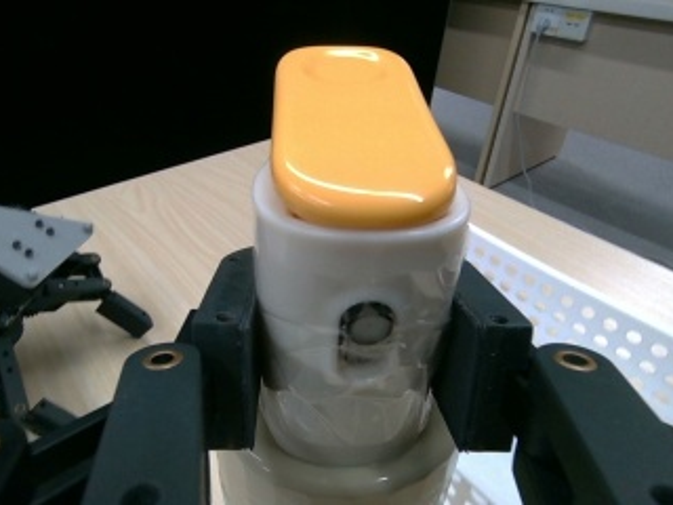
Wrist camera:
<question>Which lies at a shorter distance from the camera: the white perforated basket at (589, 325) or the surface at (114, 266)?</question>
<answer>the white perforated basket at (589, 325)</answer>
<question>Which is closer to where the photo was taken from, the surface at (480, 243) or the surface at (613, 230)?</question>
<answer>the surface at (480, 243)</answer>
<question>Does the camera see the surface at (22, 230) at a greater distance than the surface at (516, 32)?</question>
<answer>no</answer>
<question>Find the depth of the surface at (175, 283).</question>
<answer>15.9 in</answer>
